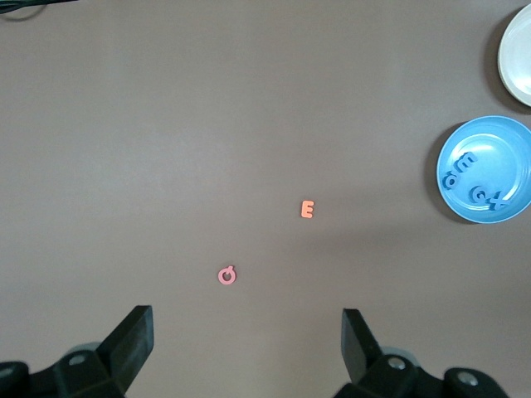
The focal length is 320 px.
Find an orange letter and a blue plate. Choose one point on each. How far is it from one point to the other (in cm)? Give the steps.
Orange letter: pixel (307, 211), depth: about 61.1 cm
Blue plate: pixel (484, 165), depth: about 60.4 cm
Gap in the image plane: about 34.6 cm
Depth gap = 61.1 - 60.4 = 0.7 cm
Distance = sqrt(gap in the image plane^2 + depth gap^2) = sqrt(34.6^2 + 0.7^2) = 34.6 cm
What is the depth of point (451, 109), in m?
0.60
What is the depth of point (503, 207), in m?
0.60
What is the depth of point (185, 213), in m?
0.62
